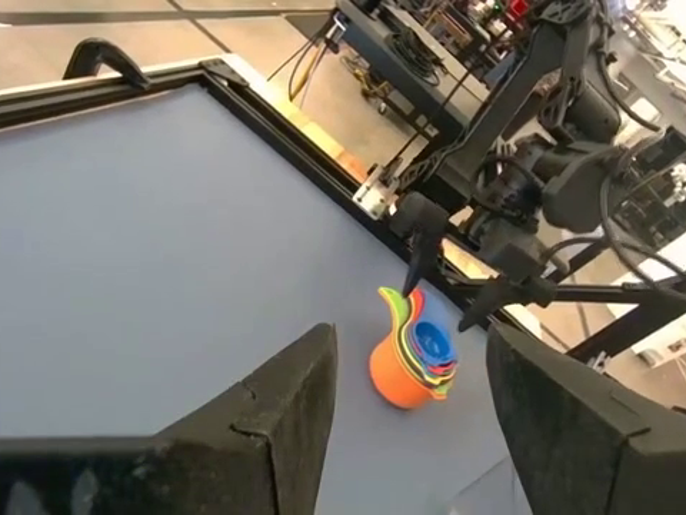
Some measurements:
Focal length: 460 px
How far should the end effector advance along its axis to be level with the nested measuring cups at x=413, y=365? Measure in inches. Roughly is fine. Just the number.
12

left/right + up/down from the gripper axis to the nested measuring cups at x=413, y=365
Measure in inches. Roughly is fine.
1 right and 8 down

